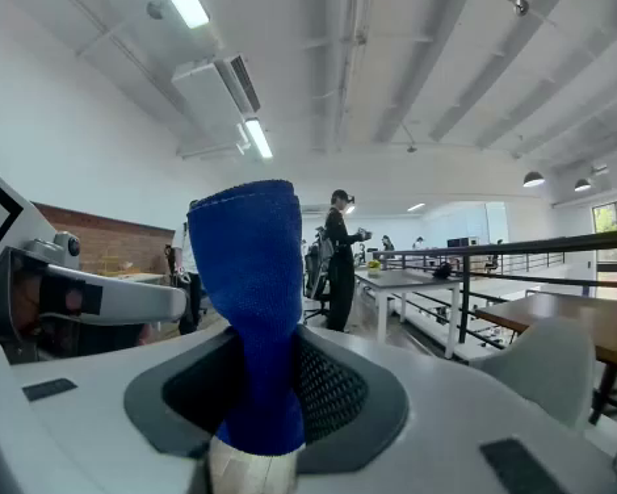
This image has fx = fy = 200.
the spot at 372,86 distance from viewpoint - 2.71 m
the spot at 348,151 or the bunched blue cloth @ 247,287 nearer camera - The bunched blue cloth @ 247,287
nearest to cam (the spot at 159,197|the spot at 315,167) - The spot at 159,197
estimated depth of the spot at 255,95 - 1.87 m
